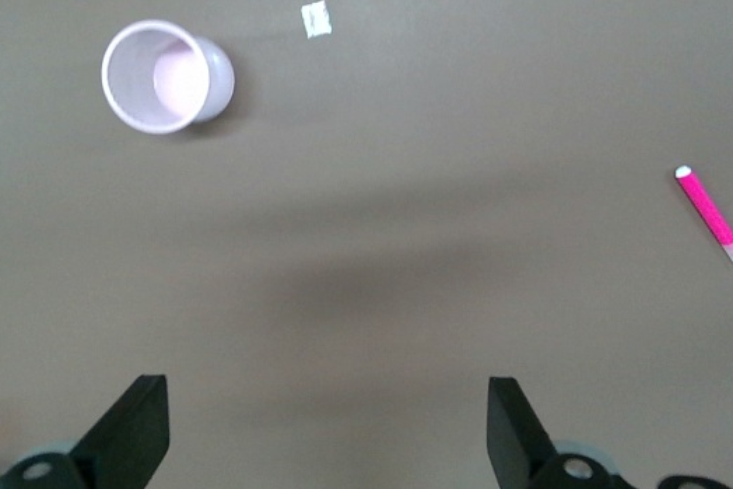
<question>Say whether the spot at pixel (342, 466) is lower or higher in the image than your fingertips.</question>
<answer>In the image, the spot at pixel (342, 466) appears lower than the fingertips.</answer>
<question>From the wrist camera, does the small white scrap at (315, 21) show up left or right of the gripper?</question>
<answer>Left, no doubt.</answer>
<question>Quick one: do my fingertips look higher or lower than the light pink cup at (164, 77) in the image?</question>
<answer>In the image, the fingertips appear lower than the light pink cup at (164, 77).</answer>
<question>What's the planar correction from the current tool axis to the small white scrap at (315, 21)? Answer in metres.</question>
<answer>You'd move 0.038 metres left and 0.189 metres up.</answer>
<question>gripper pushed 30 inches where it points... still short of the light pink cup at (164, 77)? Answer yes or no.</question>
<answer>No</answer>
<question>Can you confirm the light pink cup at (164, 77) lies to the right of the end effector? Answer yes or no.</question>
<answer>No</answer>
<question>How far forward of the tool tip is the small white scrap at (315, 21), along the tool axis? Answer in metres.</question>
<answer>0.387 metres.</answer>
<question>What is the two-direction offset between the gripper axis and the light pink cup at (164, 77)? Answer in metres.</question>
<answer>Shift 0.188 metres left and 0.134 metres up.</answer>
